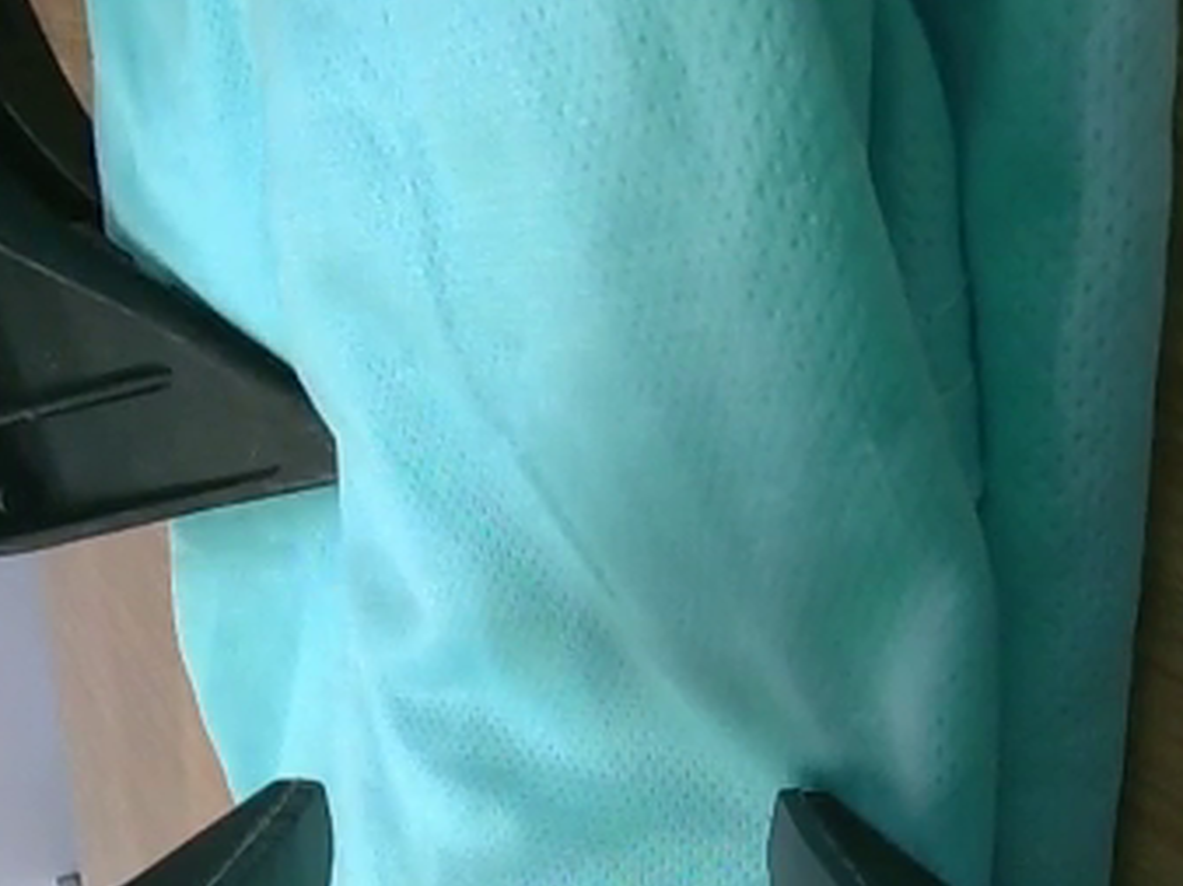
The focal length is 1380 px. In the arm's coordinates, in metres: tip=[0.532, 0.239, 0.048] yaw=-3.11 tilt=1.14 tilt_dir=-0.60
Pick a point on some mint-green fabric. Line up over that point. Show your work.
Mint-green fabric: pixel (635, 509)
Where the gripper would land: (638, 790)
Gap right in the image ≈ 0.009 m
Gap up in the image ≈ 0.034 m
Image right, in the arm's axes = (cos(yaw), sin(yaw)) = (cos(-3.11), sin(-3.11)) = (-1.000, -0.032)
Image up, in the arm's axes = (-sin(yaw), cos(yaw)) = (0.032, -1.000)
Move = gap right × image right + gap up × image up = 0.009 × (-1.000, -0.032) + 0.034 × (0.032, -1.000) = (-0.008, -0.034) m
Goal = tip + move = (0.532, 0.239) + (-0.008, -0.034) = (0.524, 0.205) m
Length of the move = √((-0.008)² + (-0.034)²) = 0.035 m
Already lined up (within 0.02 m)? 0.035 ≥ 0.02, so no
